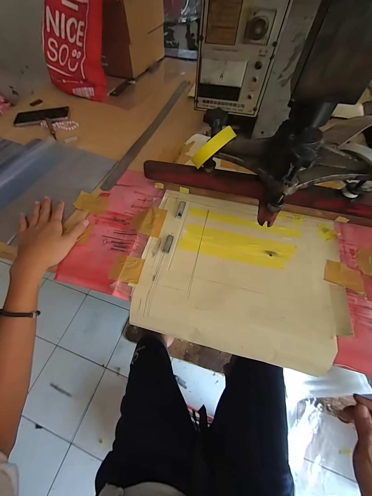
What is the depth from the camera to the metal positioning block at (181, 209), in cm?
43.1
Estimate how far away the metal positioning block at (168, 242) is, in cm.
39.4
